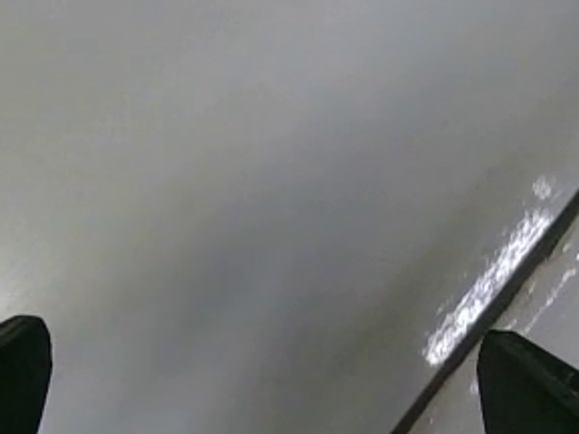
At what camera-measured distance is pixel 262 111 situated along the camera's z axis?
29.4 cm

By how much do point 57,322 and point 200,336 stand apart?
0.049m

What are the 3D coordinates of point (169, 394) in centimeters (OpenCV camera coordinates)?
(-4.2, 6.2, 27.4)

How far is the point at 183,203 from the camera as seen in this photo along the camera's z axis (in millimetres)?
283

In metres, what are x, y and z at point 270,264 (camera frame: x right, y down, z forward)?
(-0.007, 0.017, 0.288)

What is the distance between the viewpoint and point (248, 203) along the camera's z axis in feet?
0.946

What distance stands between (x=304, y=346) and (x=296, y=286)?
0.073 ft

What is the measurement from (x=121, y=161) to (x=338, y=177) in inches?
3.15

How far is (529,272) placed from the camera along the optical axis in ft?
1.027

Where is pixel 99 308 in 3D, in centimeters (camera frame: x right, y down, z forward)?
(-6.5, 3.2, 27.1)

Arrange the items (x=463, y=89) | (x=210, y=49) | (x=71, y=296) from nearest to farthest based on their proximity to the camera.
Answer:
(x=71, y=296) < (x=210, y=49) < (x=463, y=89)

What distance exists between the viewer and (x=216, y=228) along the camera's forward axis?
0.285 m

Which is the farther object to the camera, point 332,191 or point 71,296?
point 332,191

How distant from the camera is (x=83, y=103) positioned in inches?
10.96

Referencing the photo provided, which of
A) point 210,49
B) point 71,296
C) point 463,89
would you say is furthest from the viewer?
point 463,89

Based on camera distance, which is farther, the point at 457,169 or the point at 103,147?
the point at 457,169

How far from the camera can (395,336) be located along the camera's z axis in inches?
11.65

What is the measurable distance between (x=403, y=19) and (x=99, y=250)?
14.7cm

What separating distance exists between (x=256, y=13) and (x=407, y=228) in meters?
0.099

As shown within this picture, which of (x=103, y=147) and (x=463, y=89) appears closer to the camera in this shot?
(x=103, y=147)

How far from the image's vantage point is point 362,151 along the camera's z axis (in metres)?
0.302

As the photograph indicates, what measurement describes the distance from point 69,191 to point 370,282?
0.114 meters

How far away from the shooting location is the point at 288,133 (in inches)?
11.63
